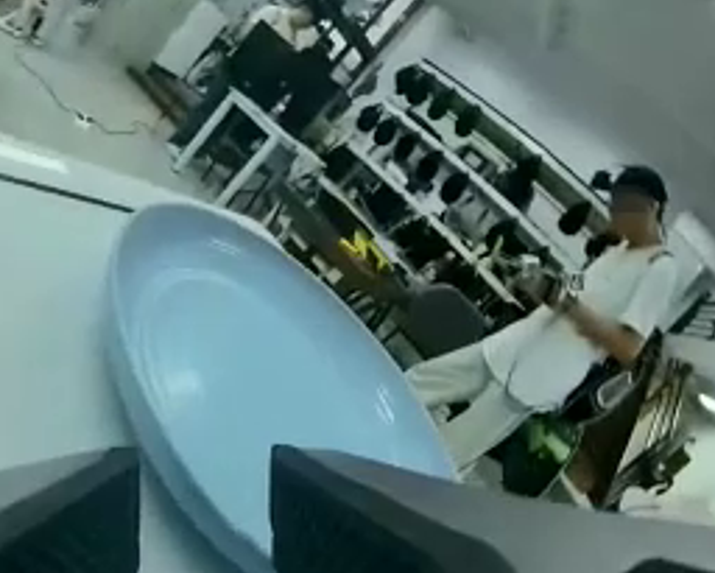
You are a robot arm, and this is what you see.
How far back from the lens is the point at column 157, row 174?
2.52 m.

How far back from the lens is the point at column 104, row 20?
3.48 m.

How far back from the lens is the point at column 529, row 183?
3.09 m.

